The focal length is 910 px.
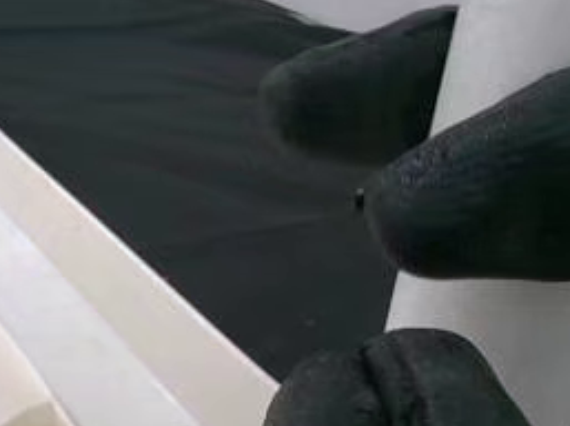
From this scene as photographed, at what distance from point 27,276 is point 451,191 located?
221 millimetres

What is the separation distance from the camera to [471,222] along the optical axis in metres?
0.102

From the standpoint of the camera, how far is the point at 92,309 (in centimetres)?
28.2

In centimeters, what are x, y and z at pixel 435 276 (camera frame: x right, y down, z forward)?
(1.8, 0.8, 10.7)

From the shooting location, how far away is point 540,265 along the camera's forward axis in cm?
10.6

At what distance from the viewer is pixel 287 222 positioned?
437mm

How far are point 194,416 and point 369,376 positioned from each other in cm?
15.2

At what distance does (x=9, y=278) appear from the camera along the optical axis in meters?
0.293

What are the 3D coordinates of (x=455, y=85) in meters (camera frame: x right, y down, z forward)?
(0.024, -0.018, 0.129)

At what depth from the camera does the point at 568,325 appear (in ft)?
0.441

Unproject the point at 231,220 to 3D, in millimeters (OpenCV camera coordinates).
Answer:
(-25, 5, 431)

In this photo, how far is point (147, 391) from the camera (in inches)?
9.55

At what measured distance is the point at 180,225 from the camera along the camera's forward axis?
41.5cm

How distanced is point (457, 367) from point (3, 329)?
17.5 cm

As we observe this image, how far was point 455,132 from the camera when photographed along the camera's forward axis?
108 millimetres
